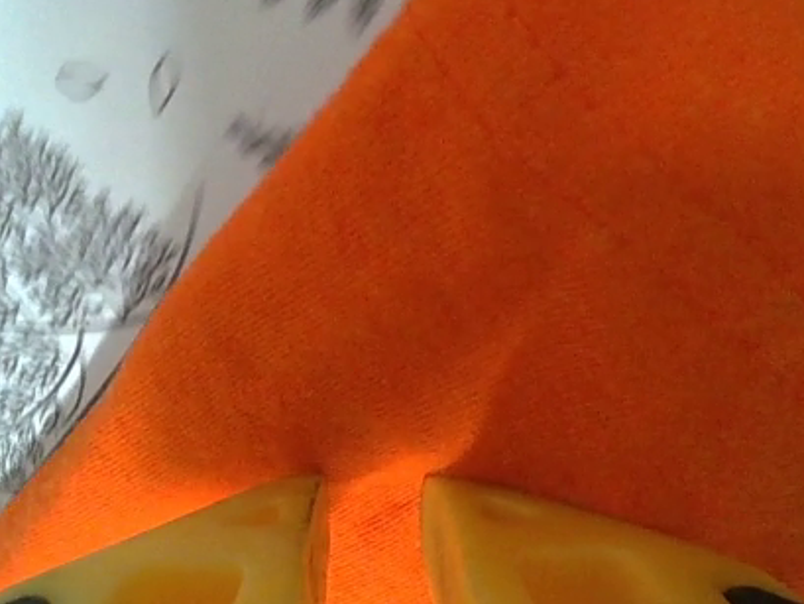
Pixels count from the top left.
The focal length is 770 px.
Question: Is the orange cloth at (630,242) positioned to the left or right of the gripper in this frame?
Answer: right

